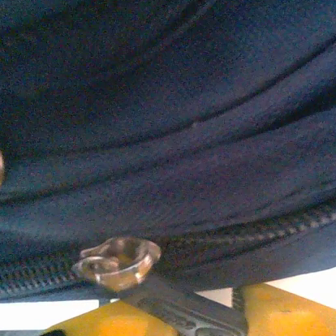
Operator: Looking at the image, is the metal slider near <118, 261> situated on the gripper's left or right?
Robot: The metal slider near <118, 261>? left.
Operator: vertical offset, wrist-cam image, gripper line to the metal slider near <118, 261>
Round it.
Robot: It's 0.03 m up.
